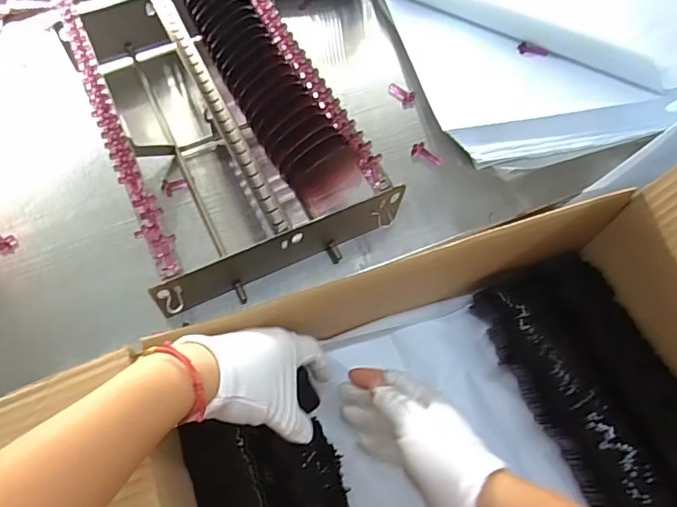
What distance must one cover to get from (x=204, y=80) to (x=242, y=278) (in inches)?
7.11

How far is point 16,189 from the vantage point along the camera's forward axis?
2.250 ft

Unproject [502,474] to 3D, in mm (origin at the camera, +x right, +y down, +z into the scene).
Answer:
(100, 136, 321)

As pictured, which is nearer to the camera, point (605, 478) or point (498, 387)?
point (605, 478)

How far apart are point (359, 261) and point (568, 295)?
0.205 metres

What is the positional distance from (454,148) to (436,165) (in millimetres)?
25

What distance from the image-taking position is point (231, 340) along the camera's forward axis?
321mm

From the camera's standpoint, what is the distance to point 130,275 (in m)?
0.411

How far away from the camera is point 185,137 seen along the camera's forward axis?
23.15 inches

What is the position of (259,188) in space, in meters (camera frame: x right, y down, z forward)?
(-0.063, -0.051, 0.394)

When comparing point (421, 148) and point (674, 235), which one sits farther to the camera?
point (421, 148)

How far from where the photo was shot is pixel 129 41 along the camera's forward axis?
0.532 meters

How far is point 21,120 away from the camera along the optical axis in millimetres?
645

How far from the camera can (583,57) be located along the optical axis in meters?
0.541

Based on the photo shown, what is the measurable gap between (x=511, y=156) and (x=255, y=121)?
0.806ft

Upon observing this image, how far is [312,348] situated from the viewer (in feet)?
1.295

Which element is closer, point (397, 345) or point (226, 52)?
point (226, 52)

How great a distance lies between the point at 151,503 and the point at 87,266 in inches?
8.22

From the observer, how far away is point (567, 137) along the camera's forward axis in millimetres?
512

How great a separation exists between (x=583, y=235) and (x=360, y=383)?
0.781ft

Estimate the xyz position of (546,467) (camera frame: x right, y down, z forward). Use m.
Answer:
(0.173, 0.180, 0.443)
